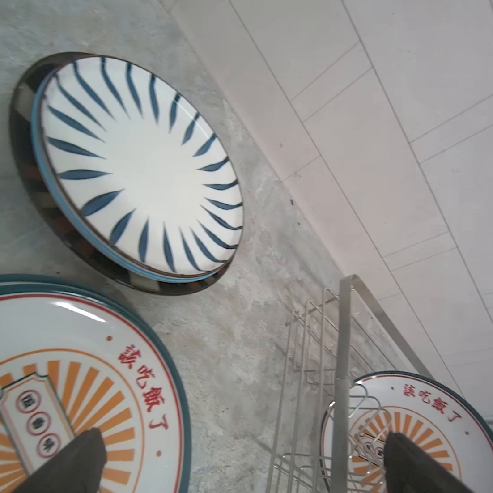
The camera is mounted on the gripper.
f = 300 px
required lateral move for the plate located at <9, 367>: Left.
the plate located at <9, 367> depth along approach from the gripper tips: 2.8 inches.
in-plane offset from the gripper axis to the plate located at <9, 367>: 5.5 inches to the left, 1.5 inches down.
